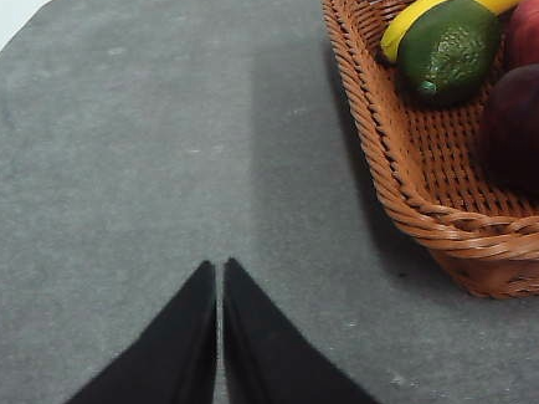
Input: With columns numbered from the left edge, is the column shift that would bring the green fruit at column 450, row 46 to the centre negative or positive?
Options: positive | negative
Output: negative
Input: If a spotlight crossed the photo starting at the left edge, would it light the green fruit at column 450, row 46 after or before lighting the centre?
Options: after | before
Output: after
